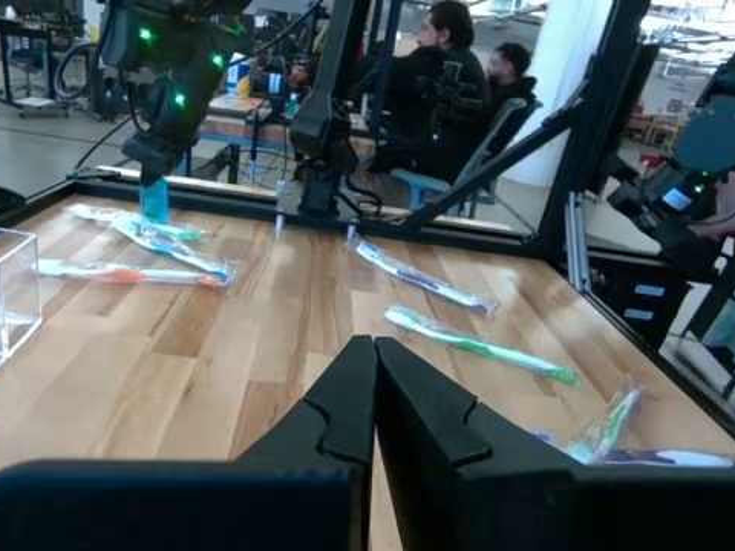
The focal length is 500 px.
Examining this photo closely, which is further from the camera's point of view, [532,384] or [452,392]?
[532,384]

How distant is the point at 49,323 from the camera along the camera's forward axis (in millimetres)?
335

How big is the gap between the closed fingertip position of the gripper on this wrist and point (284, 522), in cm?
7.5

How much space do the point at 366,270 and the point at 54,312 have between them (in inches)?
12.06

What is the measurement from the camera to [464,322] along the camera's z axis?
523 mm

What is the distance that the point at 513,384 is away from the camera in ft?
1.425

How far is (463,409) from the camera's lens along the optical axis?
72 millimetres

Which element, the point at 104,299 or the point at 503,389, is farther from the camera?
the point at 503,389

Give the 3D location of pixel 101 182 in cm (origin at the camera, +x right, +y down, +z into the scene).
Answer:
(-34.7, -12.1, 62.0)

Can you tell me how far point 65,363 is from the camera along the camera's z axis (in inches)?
11.91

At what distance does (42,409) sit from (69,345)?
63 mm

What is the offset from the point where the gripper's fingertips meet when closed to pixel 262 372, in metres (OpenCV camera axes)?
(-0.075, 0.048, 0.232)

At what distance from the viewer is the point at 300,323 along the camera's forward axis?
0.416m

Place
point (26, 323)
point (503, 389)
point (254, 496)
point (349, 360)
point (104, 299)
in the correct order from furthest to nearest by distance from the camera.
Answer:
point (503, 389) → point (104, 299) → point (26, 323) → point (349, 360) → point (254, 496)

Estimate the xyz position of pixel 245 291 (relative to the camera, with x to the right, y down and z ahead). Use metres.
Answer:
(-0.112, 0.015, 0.446)

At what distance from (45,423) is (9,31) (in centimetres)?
436.6

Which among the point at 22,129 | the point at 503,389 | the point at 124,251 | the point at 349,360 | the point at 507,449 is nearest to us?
the point at 507,449

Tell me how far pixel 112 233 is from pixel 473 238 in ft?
1.577

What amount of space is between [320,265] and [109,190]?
315mm

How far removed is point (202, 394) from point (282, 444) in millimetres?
271

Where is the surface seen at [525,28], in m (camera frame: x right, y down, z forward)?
(0.934, -1.469, 3.022)

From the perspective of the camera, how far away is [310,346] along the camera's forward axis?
1.274 feet

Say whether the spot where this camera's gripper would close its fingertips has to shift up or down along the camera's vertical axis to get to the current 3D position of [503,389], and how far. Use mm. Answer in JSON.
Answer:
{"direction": "down", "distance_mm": 76}

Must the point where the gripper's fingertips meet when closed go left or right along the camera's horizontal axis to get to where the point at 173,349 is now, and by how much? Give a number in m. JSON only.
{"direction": "left", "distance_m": 0.138}

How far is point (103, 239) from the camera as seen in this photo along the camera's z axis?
0.493 m

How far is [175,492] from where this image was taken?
33mm

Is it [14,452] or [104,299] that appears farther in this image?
[104,299]
